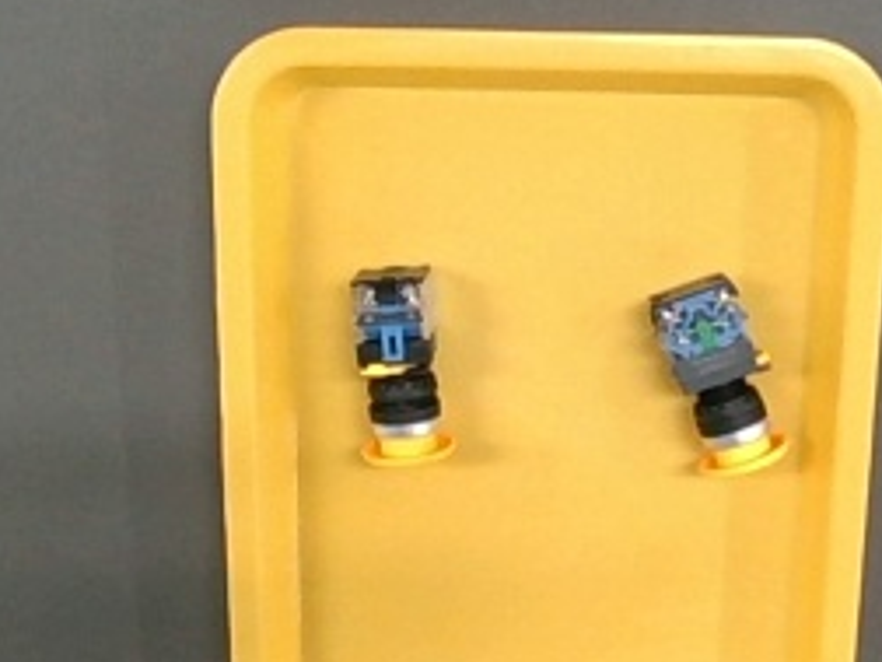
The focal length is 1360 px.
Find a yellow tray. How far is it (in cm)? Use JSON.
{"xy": [558, 618], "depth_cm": 59.8}
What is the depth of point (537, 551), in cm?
59.1
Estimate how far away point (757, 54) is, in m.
0.517
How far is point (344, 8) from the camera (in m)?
0.541
